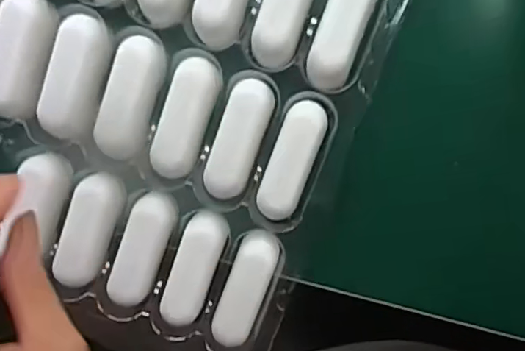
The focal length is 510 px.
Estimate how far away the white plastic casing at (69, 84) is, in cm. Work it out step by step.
Edge pixels: (92, 15), (59, 139)
Real span ~ 6.6 cm
Apparent span = sqrt((92 - 59)**2 + (139 - 15)**2) = 128 px
Distance from the camera = focal length * real span / apparent span = 510 * 6.6 / 128 = 26.3 cm
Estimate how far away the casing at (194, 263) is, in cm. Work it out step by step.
Edge pixels: (213, 213), (172, 327)
Real span ~ 6.6 cm
Apparent span = sqrt((213 - 172)**2 + (327 - 213)**2) = 121 px
Distance from the camera = focal length * real span / apparent span = 510 * 6.6 / 121 = 27.8 cm
